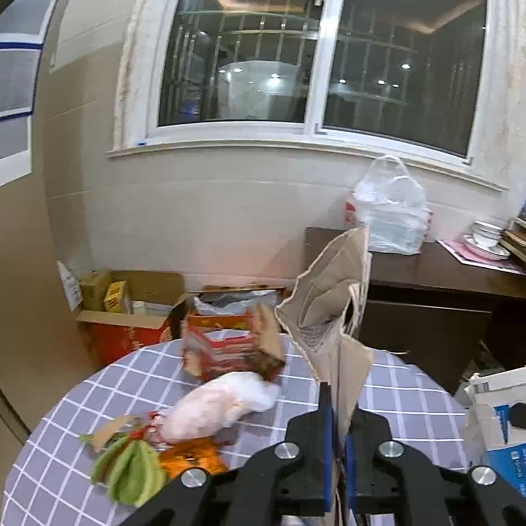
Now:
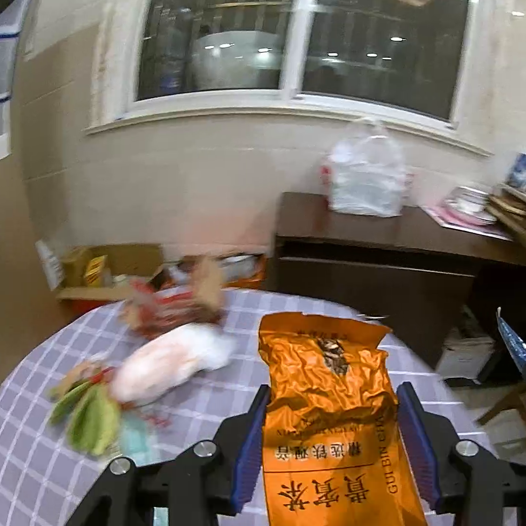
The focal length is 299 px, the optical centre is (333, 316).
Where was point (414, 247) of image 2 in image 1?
[437, 286]
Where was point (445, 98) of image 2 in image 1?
[461, 133]
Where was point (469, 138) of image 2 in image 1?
[484, 173]
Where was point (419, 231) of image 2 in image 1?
[438, 268]
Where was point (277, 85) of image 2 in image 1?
[301, 119]
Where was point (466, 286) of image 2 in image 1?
[483, 322]
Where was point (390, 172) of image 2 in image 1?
[414, 211]
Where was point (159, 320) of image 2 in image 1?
[216, 365]
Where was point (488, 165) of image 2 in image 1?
[503, 200]
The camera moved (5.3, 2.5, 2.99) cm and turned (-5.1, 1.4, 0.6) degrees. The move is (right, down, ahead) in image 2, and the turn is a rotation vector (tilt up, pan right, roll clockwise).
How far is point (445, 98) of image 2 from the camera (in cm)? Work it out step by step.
In image 1: (461, 133)
Lens distortion: too large to triangulate
Depth by eye ≈ 90.3 cm
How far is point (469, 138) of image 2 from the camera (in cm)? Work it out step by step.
In image 1: (484, 173)
Lens distortion: too large to triangulate
Depth by eye ≈ 95.4 cm
